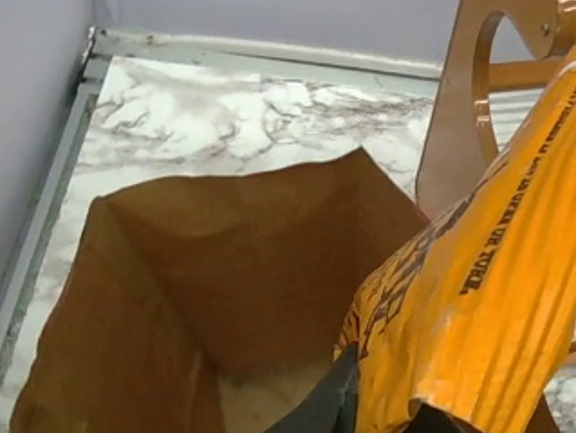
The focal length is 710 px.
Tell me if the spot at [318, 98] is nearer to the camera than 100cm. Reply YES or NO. YES
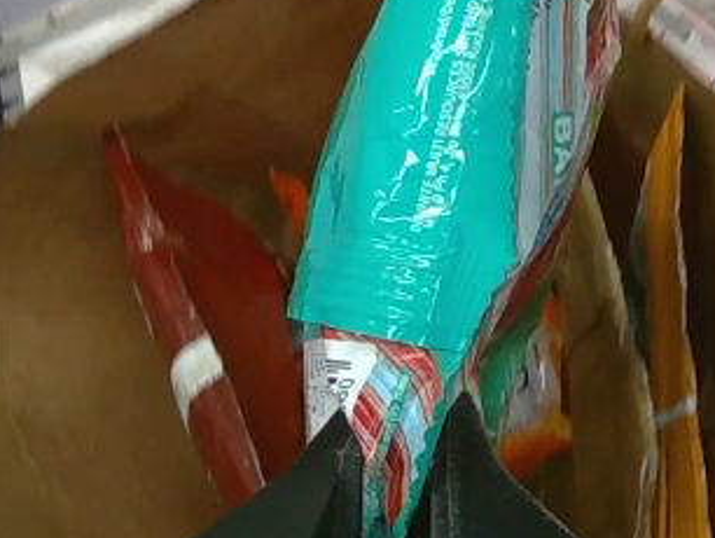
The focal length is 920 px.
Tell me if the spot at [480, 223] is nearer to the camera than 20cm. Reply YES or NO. YES
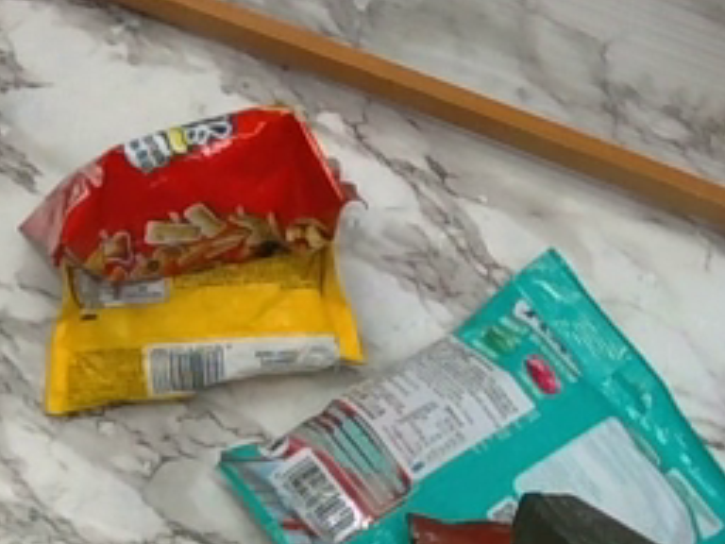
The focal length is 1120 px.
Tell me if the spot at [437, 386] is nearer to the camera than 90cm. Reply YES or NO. YES
